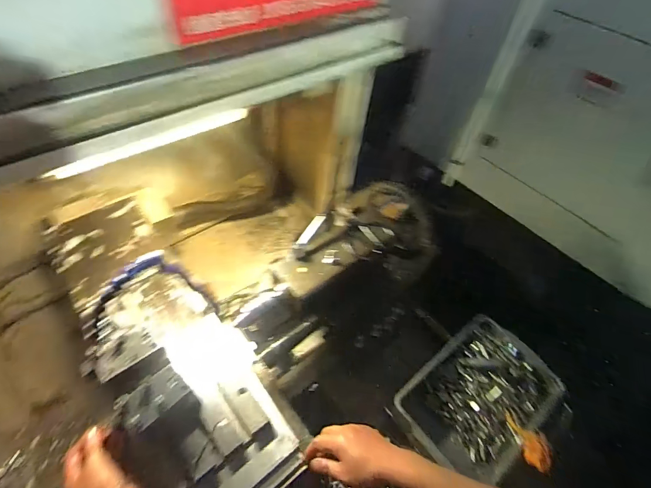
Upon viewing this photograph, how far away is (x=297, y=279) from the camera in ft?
2.224

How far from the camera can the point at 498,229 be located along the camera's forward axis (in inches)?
56.09

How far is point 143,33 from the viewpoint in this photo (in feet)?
1.524

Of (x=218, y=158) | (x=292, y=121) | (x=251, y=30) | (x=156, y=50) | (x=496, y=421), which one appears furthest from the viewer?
(x=218, y=158)

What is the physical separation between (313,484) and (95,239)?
0.785 meters

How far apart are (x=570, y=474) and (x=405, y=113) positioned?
1.412 m

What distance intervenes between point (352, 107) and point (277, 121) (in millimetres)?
368

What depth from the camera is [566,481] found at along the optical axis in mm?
669

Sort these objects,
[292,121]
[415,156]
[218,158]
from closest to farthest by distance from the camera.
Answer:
[292,121], [218,158], [415,156]

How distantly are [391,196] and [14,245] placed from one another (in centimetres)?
99.4

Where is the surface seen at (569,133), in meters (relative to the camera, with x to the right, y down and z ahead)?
(0.847, -0.385, 1.219)

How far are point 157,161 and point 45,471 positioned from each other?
84.4 centimetres

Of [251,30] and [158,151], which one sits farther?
[158,151]

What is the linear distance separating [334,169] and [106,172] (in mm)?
670

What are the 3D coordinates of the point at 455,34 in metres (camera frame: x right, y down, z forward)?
(0.477, -0.768, 1.292)

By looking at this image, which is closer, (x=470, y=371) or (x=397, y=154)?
(x=470, y=371)

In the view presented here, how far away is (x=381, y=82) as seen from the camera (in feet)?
5.398

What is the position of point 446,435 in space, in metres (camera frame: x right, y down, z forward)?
(0.265, 0.417, 0.766)

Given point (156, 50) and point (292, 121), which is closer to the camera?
point (156, 50)

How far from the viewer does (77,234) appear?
84.8 cm

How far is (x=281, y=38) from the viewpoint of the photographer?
1.882 feet

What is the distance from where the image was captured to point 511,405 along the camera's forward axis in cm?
77.1

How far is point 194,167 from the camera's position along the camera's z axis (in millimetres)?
1212
